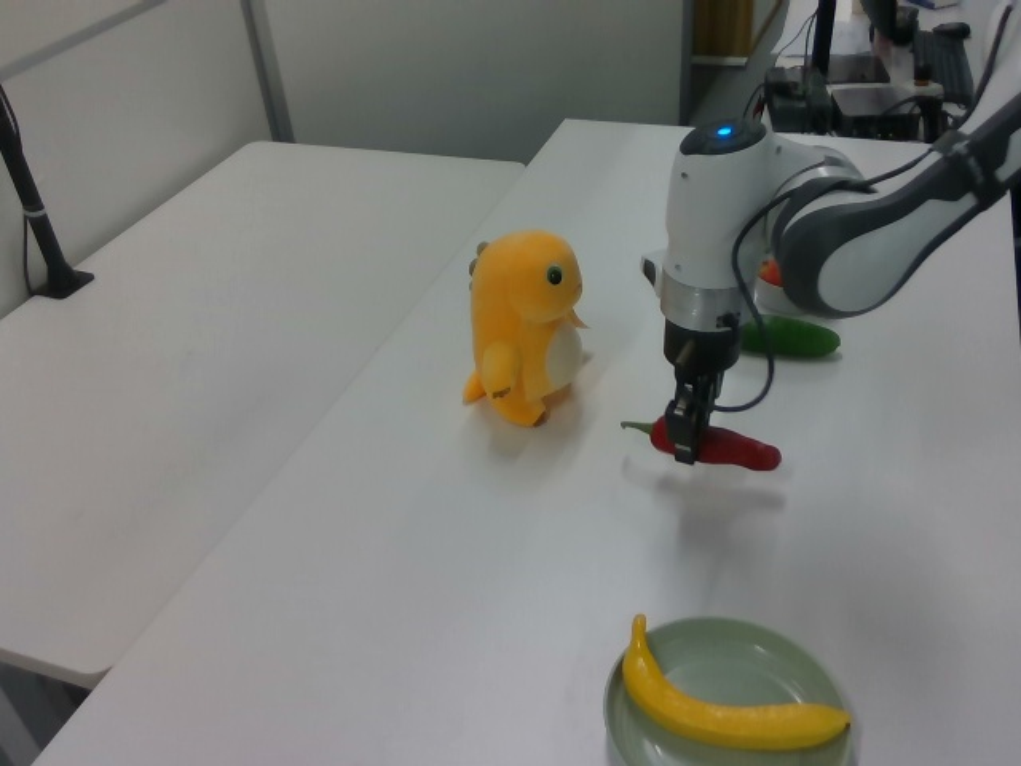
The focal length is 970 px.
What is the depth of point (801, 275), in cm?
78.1
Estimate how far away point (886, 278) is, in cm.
76.9
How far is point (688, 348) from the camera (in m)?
0.923
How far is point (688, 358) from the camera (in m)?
0.929
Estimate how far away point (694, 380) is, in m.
0.941
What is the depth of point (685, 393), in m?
0.951
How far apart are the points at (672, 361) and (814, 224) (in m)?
0.218
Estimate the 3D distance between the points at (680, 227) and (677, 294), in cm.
6.8
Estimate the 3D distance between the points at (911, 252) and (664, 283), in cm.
22.2
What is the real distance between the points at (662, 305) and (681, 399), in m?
0.096
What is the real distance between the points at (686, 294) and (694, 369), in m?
0.087
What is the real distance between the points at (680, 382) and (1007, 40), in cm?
39.5
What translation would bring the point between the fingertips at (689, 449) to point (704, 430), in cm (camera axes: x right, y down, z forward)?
1.5, -2.1, 0.0
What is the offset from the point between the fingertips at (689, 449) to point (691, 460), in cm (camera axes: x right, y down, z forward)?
-0.3, 1.0, -2.5
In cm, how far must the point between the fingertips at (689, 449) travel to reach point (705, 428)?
2.8
